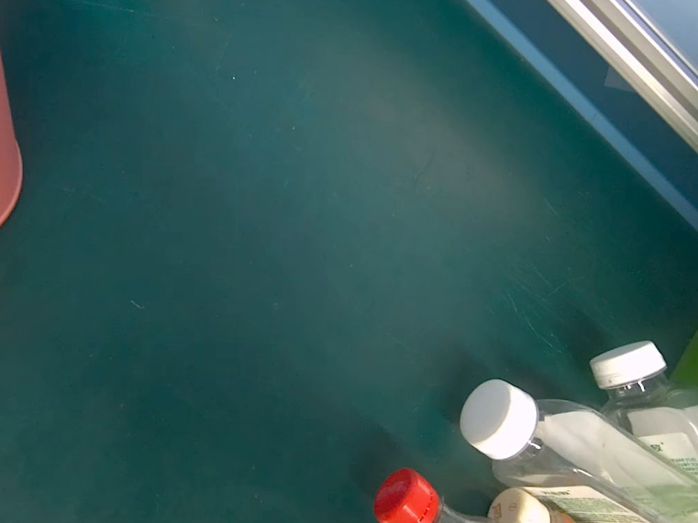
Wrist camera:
From the camera's viewpoint, the closer of pixel [233, 420] and pixel [463, 101] is pixel [233, 420].
Of pixel [10, 148] and pixel [289, 333], the one farther from the camera is pixel [289, 333].
Looking through the camera, pixel [271, 326] is about 26 cm away.
From pixel [633, 450] to pixel [233, 420] it is 23 cm.
